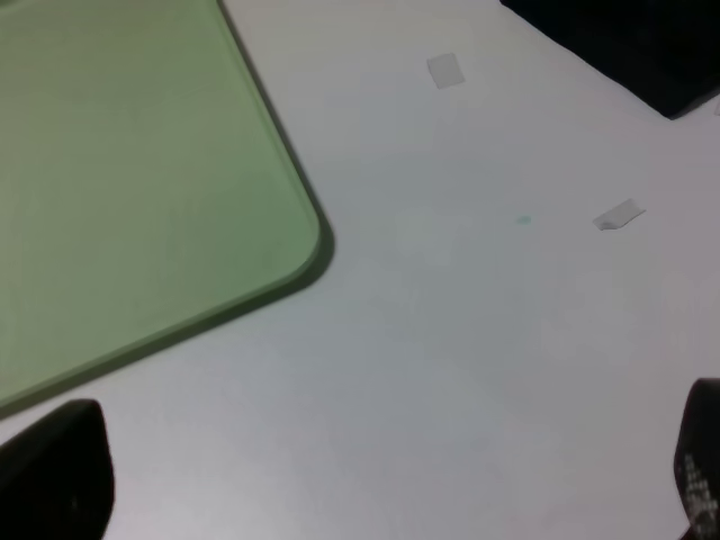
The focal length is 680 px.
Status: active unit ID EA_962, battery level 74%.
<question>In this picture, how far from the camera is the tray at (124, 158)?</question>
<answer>The tray at (124, 158) sits about 48.2cm away.</answer>
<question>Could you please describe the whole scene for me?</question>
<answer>A flat green object with a rounded corner lies on a pale, whitish surface, at the left of the view. A black object is at the top right, and small greyish patches mark the surface. Dark shapes at the two lower corners look like the gripper's fingers.</answer>
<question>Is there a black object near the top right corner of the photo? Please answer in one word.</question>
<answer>Yes</answer>
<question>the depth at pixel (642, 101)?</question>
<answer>The depth is 44.2cm.</answer>
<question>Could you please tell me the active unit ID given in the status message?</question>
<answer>It is EA_962.</answer>
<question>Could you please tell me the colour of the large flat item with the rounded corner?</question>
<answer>It is light green.</answer>
